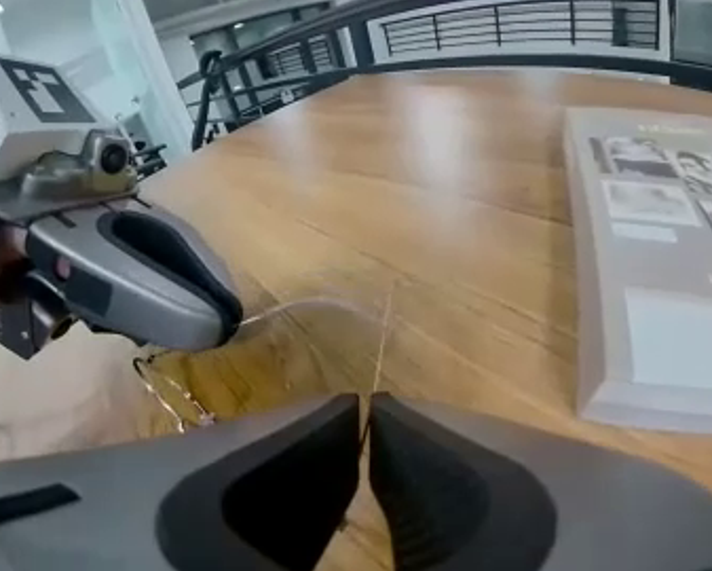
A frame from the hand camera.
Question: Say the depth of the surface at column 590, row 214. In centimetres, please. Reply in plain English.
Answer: From where the picture was taken, the surface at column 590, row 214 is about 13.6 cm away.

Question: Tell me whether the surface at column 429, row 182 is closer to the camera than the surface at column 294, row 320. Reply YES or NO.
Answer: NO

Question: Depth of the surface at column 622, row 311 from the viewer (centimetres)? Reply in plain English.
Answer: From the lens, the surface at column 622, row 311 is about 9.8 cm away.

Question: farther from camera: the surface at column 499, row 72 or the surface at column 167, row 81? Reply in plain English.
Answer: Between the surface at column 499, row 72 and the surface at column 167, row 81, the greater distance from the camera belongs to the surface at column 167, row 81.

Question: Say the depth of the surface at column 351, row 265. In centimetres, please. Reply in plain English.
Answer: The surface at column 351, row 265 is at a depth of 21.6 cm.

